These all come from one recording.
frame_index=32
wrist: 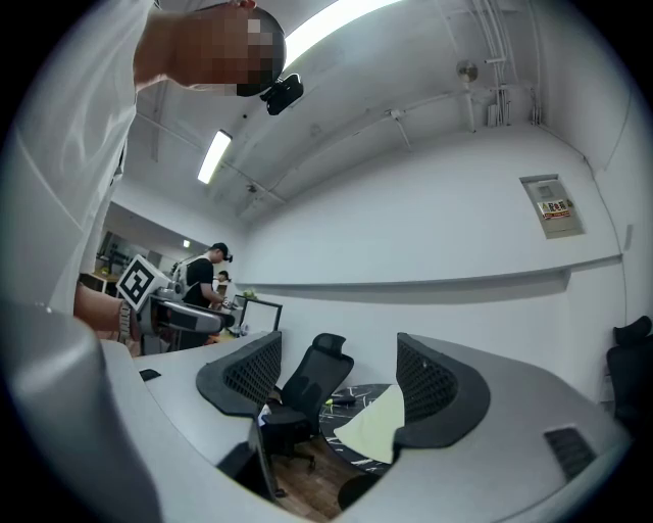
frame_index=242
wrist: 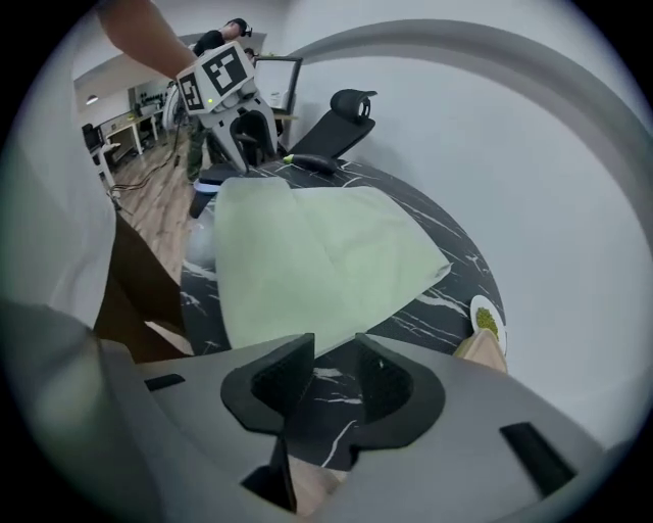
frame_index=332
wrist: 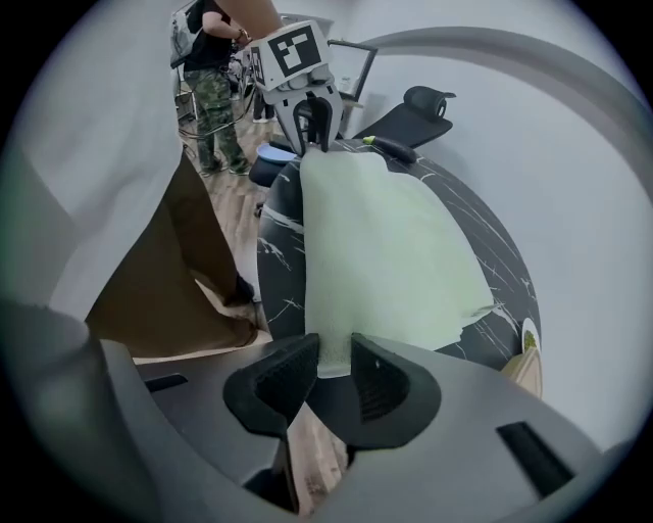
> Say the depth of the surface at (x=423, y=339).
The surface at (x=423, y=339) sits about 0.13 meters away.
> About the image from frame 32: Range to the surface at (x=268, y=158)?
I'd estimate 2.19 meters.
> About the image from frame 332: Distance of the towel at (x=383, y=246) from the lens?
I'd estimate 0.15 meters.
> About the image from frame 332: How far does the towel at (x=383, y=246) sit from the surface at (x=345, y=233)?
Estimated: 0.04 meters.
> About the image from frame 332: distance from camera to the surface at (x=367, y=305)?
0.13 meters, roughly.
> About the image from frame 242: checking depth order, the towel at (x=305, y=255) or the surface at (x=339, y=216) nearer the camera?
The towel at (x=305, y=255) is nearer the lens.
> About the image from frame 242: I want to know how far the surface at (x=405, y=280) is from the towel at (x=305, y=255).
Roughly 0.17 meters in a straight line.
